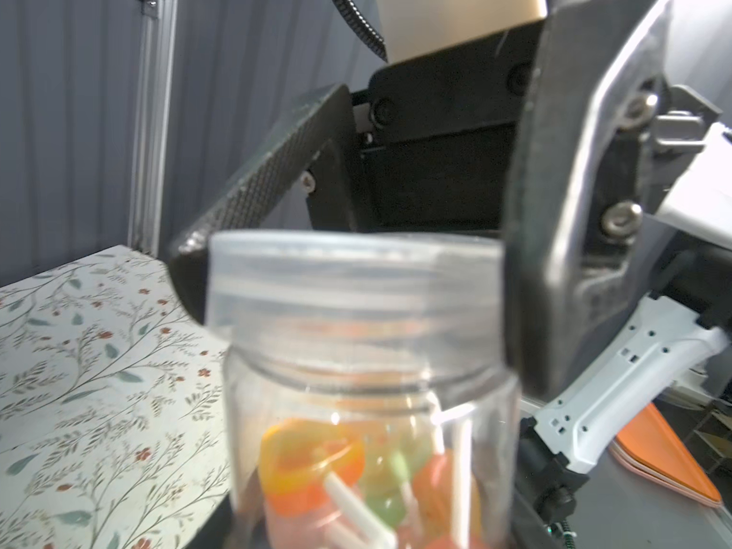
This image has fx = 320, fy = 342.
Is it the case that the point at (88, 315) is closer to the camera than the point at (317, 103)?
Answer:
no
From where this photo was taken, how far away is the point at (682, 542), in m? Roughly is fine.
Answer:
0.52 m
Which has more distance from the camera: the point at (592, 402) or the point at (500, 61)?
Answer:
the point at (592, 402)
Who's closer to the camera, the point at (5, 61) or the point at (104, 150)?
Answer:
the point at (5, 61)
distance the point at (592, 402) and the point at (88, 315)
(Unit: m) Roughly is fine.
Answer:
0.68 m
